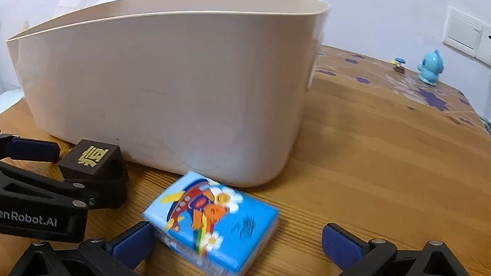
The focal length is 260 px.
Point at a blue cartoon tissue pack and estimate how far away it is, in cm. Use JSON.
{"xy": [218, 228], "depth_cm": 13.6}
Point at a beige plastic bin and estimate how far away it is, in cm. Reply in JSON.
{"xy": [197, 80], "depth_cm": 12.4}
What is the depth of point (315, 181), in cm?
19.6
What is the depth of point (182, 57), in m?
0.116
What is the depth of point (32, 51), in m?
0.137
